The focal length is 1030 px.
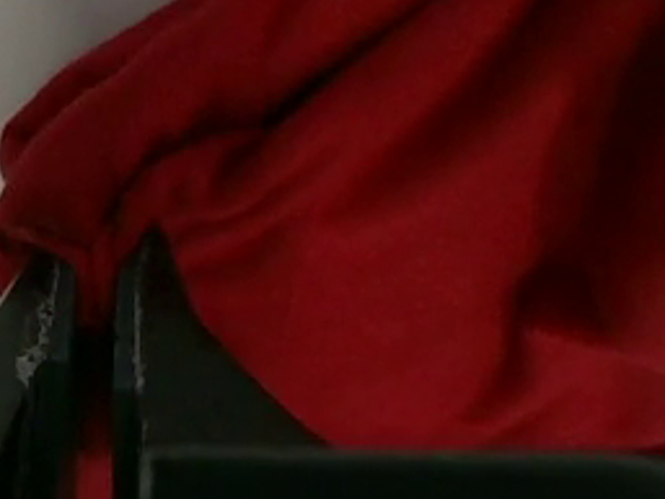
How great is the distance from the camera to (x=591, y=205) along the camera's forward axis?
0.609 ft

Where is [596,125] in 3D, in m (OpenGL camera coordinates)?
(0.043, 0.021, -0.177)

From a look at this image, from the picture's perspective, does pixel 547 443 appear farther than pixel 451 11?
Yes

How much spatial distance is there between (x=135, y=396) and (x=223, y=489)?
0.180ft

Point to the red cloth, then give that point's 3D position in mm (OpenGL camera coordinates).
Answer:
(451, 161), at (19, 15, -173)

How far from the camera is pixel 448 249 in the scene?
0.18m

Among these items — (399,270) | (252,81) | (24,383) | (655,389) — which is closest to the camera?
(24,383)

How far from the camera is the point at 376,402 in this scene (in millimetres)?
200

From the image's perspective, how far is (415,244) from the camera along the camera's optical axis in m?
0.18

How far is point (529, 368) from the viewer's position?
8.07 inches

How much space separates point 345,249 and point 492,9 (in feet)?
0.15

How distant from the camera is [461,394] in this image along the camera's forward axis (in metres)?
0.21

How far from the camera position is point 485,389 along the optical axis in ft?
0.68

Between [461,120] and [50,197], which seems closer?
[50,197]

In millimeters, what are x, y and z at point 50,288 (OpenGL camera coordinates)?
(-32, -5, -115)

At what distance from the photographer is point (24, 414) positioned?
8.2 centimetres

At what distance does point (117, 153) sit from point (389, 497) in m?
0.12
